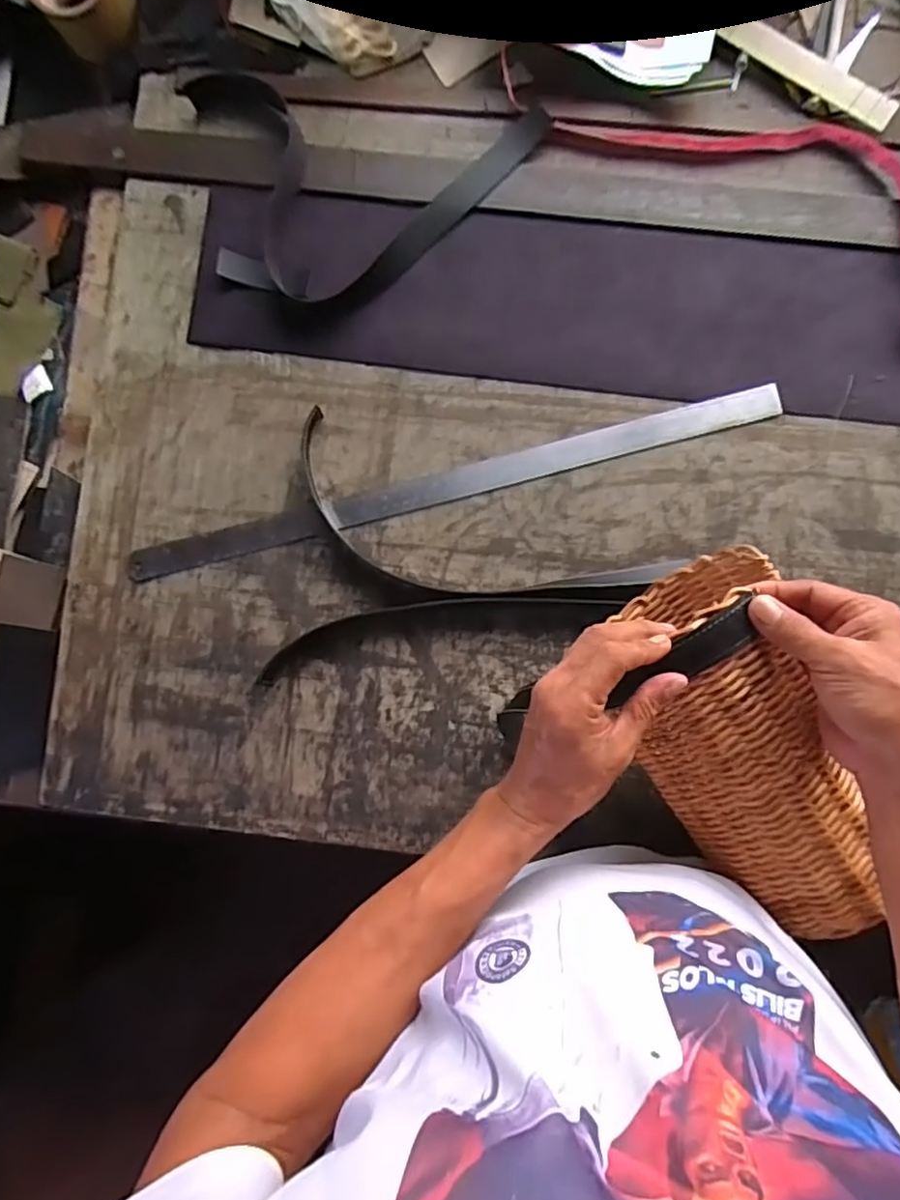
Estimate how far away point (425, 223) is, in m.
0.560
